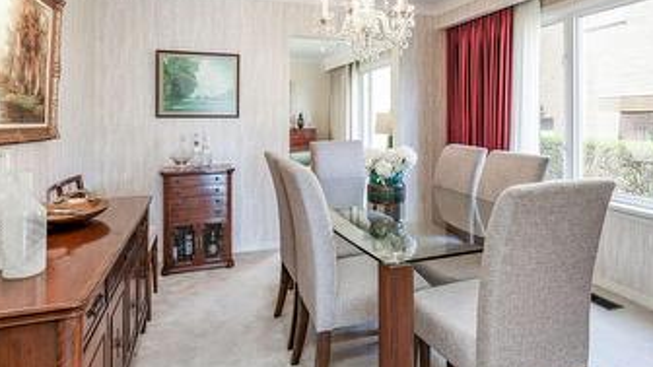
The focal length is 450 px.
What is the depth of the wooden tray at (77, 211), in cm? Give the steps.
Opposite edges: (46, 216), (108, 205)
Real span ≈ 28.0 cm
Apparent span = sqrt((108 - 46)^2 + (216 - 205)^2) = 63 px
Distance = focal length * real span / apparent span = 450 * 28.0 / 63 = 200.0 cm
